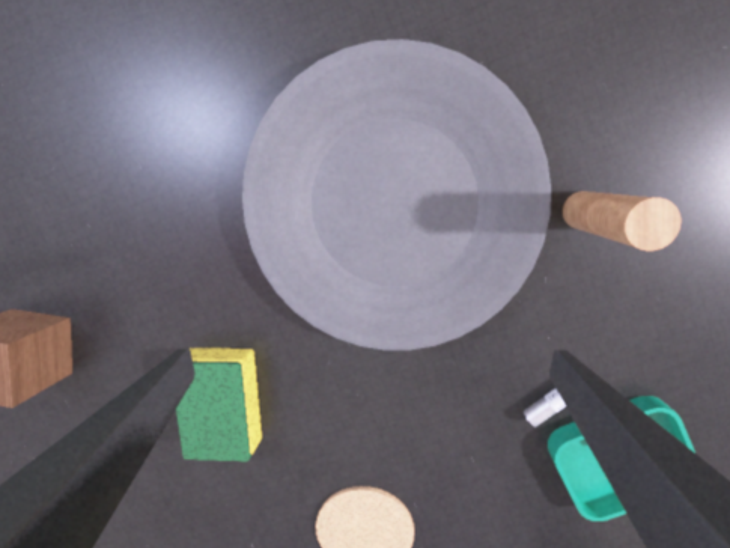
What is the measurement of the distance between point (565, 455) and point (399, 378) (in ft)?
0.52

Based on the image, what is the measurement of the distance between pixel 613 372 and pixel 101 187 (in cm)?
44.9

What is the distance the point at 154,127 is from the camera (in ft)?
0.97

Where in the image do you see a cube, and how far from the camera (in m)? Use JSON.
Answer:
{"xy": [6, 357], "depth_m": 0.302}

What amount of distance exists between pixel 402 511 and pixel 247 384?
18.7cm

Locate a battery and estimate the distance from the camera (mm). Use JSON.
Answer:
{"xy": [544, 408], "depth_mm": 303}

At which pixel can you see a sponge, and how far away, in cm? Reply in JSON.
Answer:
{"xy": [220, 407], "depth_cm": 32.1}

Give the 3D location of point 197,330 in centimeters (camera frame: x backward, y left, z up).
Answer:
(-33.8, 14.3, -4.7)

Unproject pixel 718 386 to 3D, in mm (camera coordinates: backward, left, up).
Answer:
(-293, -293, -91)

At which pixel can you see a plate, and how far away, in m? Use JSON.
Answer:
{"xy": [396, 194], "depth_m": 0.281}

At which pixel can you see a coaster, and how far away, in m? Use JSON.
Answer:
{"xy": [365, 529], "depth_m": 0.368}

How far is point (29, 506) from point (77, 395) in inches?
14.91

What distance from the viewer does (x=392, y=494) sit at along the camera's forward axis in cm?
35.9

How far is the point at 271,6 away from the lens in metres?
0.26

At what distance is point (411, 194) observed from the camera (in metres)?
0.28

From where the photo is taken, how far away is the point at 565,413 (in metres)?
0.32

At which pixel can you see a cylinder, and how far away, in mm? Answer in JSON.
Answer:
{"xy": [623, 219], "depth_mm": 193}

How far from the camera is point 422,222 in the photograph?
28.4 cm

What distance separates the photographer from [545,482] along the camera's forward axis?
0.34 m

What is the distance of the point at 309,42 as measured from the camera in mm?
264
